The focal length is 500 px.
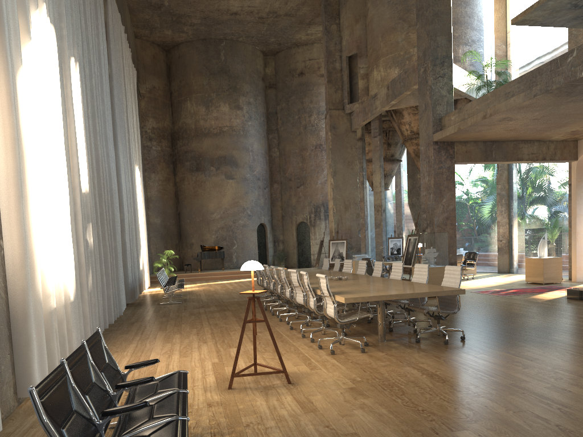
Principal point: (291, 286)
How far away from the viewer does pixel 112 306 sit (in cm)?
955

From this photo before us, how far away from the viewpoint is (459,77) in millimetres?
14628

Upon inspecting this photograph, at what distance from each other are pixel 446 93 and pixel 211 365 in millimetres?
10058

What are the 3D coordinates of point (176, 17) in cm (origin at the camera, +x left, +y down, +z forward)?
(505, -1175, 2191)

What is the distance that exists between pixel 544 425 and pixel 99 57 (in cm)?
1063

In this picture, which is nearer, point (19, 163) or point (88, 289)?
point (19, 163)

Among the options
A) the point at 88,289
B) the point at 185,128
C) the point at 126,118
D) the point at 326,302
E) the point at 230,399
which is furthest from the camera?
the point at 185,128

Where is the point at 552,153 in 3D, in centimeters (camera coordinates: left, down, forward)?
(-700, -356, 1341)

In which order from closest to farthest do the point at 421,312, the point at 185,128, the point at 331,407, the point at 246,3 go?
the point at 331,407 → the point at 421,312 → the point at 246,3 → the point at 185,128

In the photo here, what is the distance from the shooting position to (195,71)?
2448cm

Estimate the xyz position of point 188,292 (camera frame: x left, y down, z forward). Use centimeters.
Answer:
(342, 22, 1664)

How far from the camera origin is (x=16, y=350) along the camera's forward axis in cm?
479

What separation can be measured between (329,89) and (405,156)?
37.2 meters

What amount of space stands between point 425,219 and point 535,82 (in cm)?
461

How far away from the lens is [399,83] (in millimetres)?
14966

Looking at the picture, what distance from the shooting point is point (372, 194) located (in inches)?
1124

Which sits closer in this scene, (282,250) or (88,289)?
(88,289)

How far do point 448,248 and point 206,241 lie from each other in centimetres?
1483

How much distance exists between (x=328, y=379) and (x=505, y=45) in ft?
55.5

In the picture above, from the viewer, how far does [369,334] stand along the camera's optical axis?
7.67 metres

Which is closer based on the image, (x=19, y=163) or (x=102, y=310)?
(x=19, y=163)

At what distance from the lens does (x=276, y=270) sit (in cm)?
1328

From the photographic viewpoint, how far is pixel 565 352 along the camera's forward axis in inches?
233
